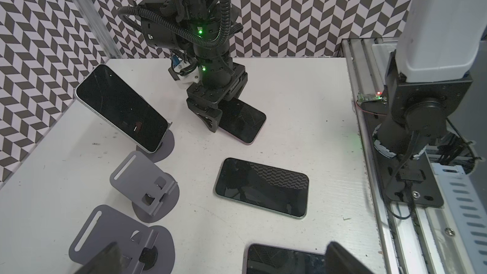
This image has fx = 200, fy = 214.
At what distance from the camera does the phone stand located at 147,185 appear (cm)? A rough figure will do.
approximately 31 cm

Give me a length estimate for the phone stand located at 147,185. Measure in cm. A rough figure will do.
approximately 11 cm

